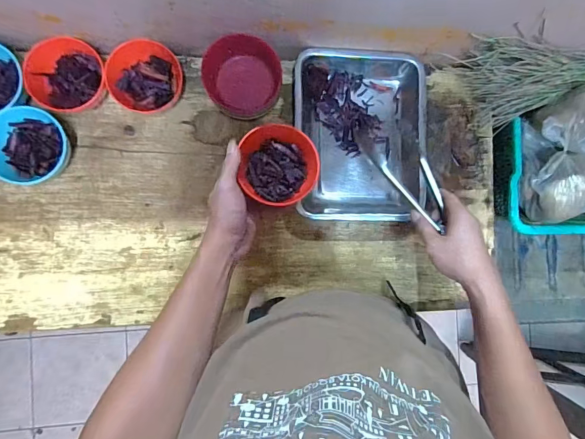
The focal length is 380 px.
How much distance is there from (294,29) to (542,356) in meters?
1.34

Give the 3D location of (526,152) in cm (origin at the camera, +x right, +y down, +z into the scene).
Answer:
(40.3, -11.6, 62.0)

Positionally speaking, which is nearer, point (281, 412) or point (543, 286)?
point (281, 412)

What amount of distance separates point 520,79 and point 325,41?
0.33 m

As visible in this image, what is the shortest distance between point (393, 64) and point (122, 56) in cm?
43.9

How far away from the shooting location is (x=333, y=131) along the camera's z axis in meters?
0.67

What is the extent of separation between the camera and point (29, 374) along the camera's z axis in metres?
1.35

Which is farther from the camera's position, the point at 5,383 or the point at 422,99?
the point at 5,383

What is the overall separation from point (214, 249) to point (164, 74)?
1.085 ft

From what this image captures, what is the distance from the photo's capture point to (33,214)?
66.0 cm

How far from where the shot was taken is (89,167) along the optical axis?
2.181 feet

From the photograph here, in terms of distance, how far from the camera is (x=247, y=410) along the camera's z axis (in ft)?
0.93

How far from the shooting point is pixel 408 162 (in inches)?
25.65

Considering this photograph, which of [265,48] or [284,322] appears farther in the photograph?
[265,48]

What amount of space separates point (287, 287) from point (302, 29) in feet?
1.34

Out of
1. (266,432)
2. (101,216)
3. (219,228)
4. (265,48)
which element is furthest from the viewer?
(101,216)

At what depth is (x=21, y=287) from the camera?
656 millimetres

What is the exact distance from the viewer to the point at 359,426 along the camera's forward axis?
262mm

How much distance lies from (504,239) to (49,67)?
2.800 ft

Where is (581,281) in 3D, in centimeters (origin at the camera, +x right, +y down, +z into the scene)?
(60.1, 12.9, 73.6)

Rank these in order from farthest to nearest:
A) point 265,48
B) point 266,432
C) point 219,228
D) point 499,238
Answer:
1. point 499,238
2. point 265,48
3. point 219,228
4. point 266,432

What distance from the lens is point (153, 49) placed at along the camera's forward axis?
0.64 metres

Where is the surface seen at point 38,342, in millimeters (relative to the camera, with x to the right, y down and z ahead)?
(-809, 396, 1343)
